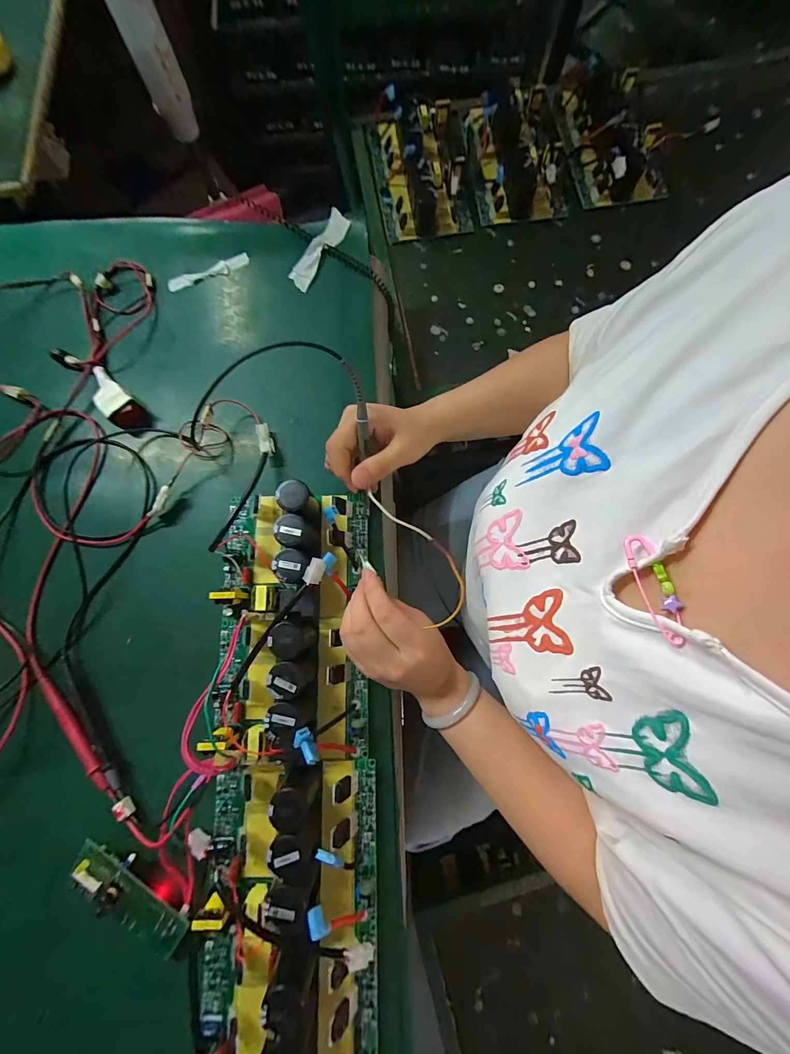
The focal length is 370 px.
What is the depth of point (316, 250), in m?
0.438
